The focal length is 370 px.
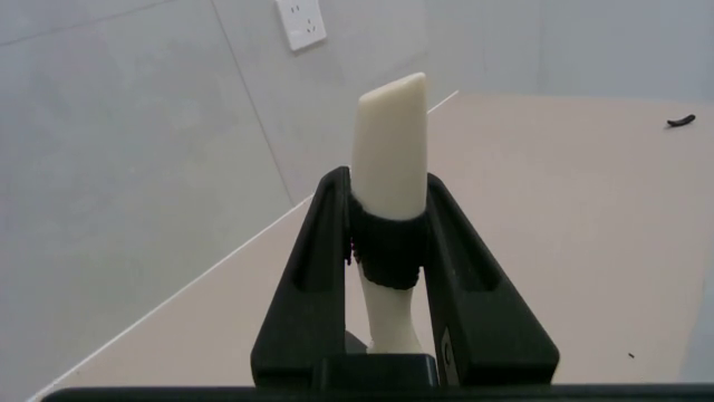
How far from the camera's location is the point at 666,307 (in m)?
0.393

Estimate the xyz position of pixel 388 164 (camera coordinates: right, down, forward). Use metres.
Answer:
(0.008, -0.009, 0.089)

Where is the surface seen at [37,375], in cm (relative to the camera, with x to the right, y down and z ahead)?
(-42.8, 23.3, 49.0)

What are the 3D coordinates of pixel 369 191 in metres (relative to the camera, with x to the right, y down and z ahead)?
(0.004, -0.003, 0.093)

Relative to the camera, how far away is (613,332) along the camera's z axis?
1.262ft

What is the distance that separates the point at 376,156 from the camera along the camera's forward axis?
8.9 cm

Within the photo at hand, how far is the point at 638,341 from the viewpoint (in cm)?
37.1

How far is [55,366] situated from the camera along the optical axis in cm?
50.1

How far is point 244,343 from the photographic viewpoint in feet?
1.643

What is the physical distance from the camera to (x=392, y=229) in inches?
3.72

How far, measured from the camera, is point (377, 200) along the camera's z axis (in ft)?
0.304

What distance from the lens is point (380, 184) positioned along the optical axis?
0.091 m
